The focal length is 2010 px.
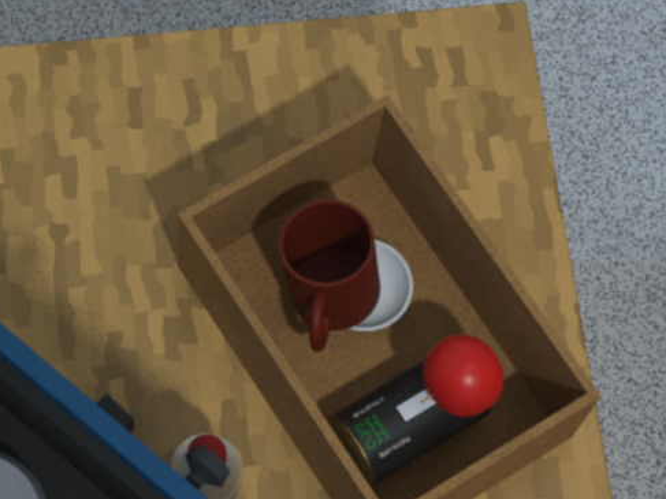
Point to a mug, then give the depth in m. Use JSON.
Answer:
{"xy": [330, 256], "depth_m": 1.682}

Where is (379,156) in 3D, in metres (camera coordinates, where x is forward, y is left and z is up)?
(1.713, -0.039, 0.079)

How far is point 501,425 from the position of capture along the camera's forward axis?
1666 mm

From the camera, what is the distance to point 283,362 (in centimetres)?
154.9

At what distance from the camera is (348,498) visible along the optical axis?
1.573 m

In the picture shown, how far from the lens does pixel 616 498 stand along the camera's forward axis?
7.906 feet

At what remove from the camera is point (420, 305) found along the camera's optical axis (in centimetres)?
169.9

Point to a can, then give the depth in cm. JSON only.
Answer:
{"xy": [395, 425], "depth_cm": 159.2}

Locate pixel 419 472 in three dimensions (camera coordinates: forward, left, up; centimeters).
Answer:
(164.7, -7.1, -18.3)

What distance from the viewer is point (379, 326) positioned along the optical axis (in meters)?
1.668

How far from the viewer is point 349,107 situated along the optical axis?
176.2 centimetres

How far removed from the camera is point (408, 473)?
1646mm
